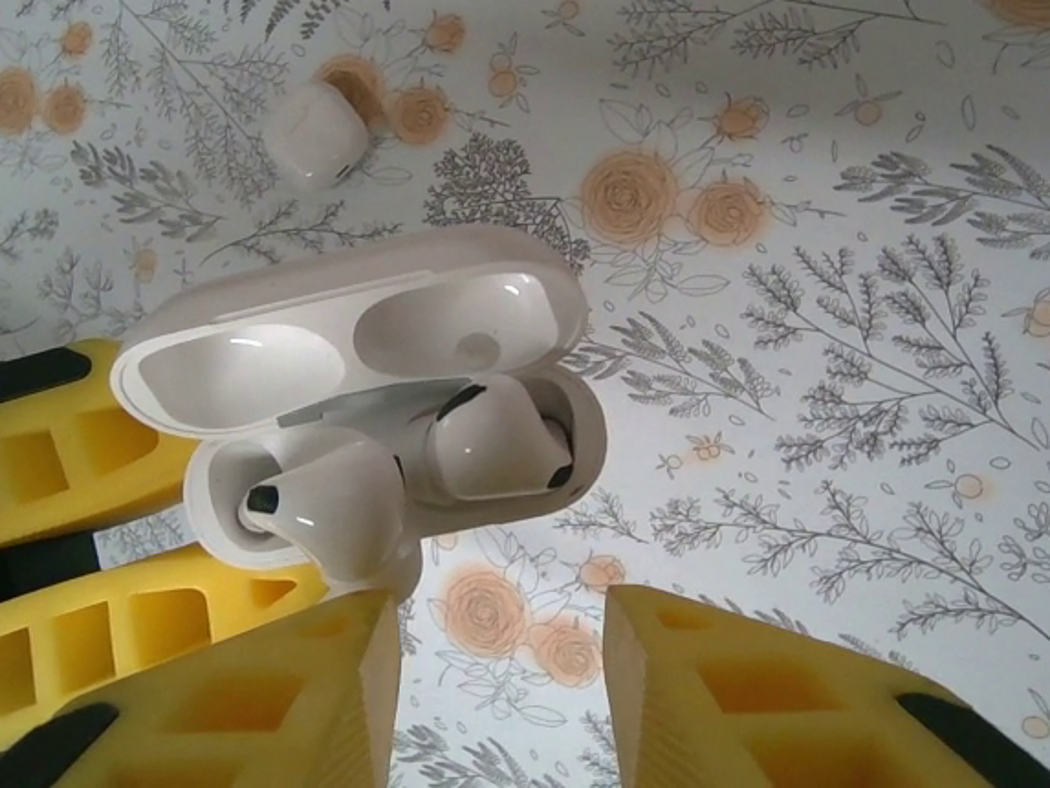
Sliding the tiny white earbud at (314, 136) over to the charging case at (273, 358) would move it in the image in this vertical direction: down.
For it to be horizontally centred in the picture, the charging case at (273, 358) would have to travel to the right.
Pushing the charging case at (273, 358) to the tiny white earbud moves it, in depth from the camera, farther
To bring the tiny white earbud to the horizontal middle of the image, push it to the right.
